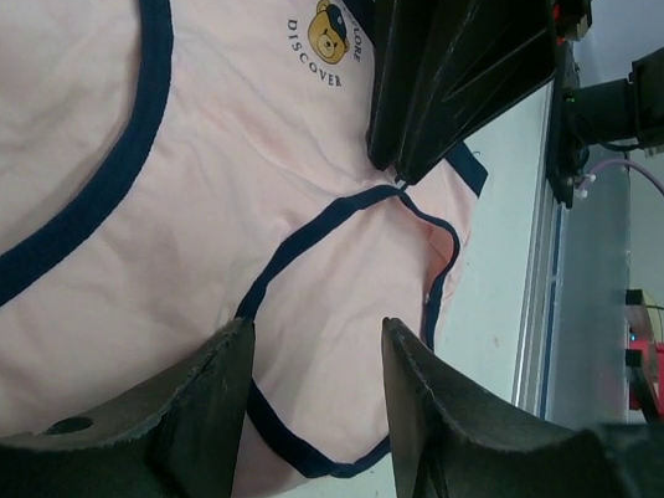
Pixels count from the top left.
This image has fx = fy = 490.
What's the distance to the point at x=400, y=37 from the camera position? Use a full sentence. Seen from the camera, the point at x=400, y=37 lies at a depth of 19.0 cm.
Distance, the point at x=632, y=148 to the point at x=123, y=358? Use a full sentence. The actual distance between the point at x=632, y=148 and the point at x=123, y=358 is close to 51.1 cm.
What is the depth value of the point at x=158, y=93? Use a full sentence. The distance from the camera to the point at x=158, y=93 is 13.4 cm.
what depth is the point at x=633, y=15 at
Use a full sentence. The camera is separated from the point at x=633, y=15 by 69.7 cm.
